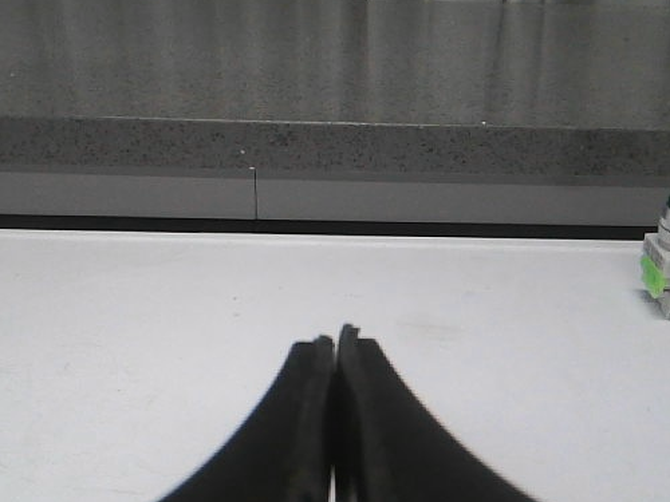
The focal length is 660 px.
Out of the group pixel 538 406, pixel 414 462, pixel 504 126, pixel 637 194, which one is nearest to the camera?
pixel 414 462

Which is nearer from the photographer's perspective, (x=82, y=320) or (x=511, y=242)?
(x=82, y=320)

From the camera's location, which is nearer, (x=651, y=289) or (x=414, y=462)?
(x=414, y=462)

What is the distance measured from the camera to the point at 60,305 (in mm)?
443

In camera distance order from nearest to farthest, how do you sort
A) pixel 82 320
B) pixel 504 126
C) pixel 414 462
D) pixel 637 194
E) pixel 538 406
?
pixel 414 462 < pixel 538 406 < pixel 82 320 < pixel 504 126 < pixel 637 194

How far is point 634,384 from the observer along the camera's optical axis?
38.4 cm

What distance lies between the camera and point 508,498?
0.229ft

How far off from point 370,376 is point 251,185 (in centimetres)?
43.2

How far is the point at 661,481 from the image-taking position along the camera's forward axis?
32.4 centimetres

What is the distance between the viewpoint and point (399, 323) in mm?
434

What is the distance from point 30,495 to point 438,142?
1.136 feet

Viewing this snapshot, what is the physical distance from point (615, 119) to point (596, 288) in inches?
5.21

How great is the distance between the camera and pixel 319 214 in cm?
54.3

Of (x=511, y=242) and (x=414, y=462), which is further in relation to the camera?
(x=511, y=242)

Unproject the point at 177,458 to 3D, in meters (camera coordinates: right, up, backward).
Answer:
(-0.078, -0.103, -0.330)

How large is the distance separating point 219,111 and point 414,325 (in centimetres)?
22.4

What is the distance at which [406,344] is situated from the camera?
16.30 inches

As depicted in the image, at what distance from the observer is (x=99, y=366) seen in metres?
0.389

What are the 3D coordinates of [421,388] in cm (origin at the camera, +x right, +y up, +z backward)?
(4.9, -7.9, -37.9)

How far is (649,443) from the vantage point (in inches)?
13.59

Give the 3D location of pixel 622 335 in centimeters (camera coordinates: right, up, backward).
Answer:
(18.4, -5.4, -42.5)

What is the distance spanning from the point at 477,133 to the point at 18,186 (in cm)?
36.2

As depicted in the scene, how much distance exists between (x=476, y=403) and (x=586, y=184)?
0.236m
